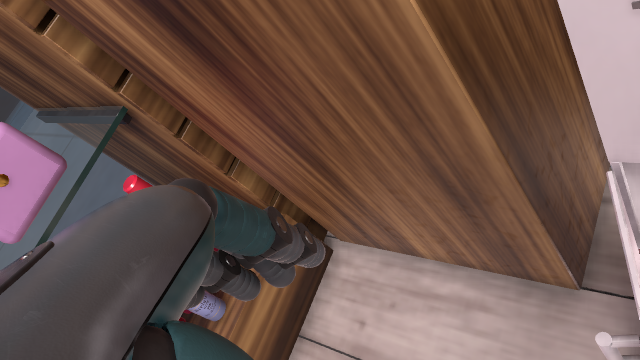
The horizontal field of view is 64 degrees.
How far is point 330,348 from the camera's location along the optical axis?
2.792 feet

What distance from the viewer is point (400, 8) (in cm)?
33.4

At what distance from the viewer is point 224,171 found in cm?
77.2

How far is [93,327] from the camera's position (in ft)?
0.275

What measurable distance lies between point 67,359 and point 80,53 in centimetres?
60.3

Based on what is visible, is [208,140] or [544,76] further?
[208,140]

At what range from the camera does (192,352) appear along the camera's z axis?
3.70 inches

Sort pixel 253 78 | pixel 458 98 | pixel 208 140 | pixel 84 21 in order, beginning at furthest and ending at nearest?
pixel 208 140 → pixel 84 21 → pixel 253 78 → pixel 458 98

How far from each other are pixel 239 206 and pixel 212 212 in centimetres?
1.6

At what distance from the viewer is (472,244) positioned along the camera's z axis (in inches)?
26.87

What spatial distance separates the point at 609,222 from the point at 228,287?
65.3cm

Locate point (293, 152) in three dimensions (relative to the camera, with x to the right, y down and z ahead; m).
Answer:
(-0.033, -0.035, 0.642)

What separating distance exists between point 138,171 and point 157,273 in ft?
3.191

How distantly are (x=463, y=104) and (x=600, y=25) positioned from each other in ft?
0.649

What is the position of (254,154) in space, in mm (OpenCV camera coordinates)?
(-91, -35, 709)

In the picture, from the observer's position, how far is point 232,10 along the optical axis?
0.414m

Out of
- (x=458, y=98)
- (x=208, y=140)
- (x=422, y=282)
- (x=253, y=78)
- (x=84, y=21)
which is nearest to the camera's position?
(x=458, y=98)

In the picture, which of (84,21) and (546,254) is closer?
(84,21)

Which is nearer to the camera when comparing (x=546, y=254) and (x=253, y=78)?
(x=253, y=78)

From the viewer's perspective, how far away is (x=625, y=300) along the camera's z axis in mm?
643

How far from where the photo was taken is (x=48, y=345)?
0.254 feet

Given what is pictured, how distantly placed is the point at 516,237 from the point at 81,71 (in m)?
0.562

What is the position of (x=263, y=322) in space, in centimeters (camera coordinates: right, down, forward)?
(-9.2, 23.2, 83.0)
